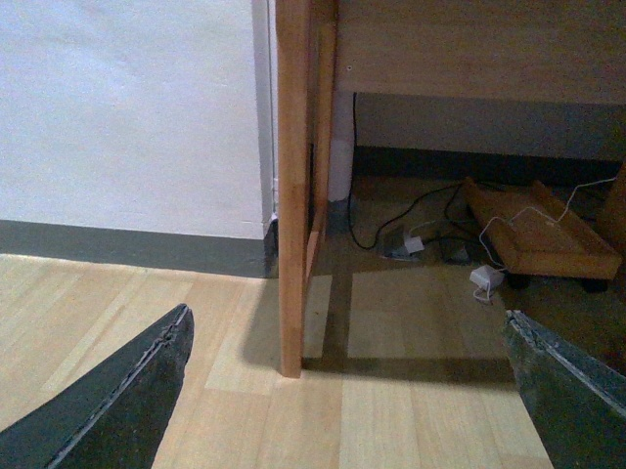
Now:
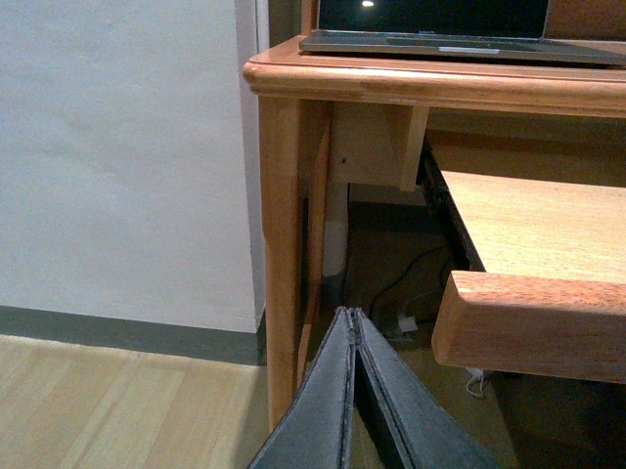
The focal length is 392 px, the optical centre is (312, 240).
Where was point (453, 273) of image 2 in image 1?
moved
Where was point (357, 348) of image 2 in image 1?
on the gripper
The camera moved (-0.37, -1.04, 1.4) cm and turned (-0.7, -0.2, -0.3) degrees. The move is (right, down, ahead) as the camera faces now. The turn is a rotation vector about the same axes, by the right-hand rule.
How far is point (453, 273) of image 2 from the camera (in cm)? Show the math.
Match in image 1: it moved, so can't triangulate
Depth by eye ≈ 18.4 cm
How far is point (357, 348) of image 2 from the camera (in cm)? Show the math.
Match in image 1: it moves with the camera, so can't triangulate
Depth by eye ≈ 8.3 cm
